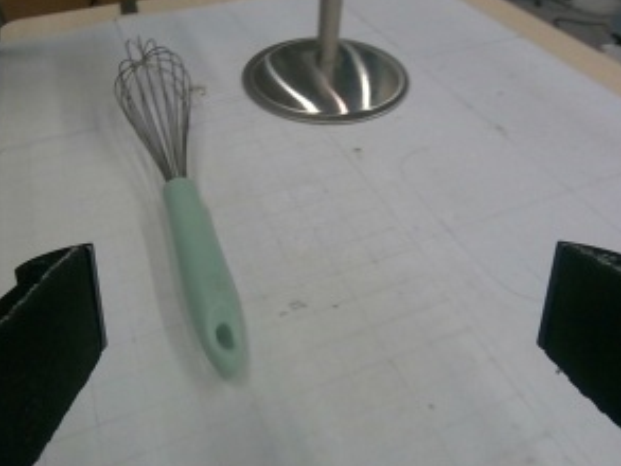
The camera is 8.4 inches above the table.
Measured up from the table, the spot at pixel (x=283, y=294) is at 0.0 inches.
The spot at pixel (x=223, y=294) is 0.7 inches above the table.
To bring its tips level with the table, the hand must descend 4.9 inches.
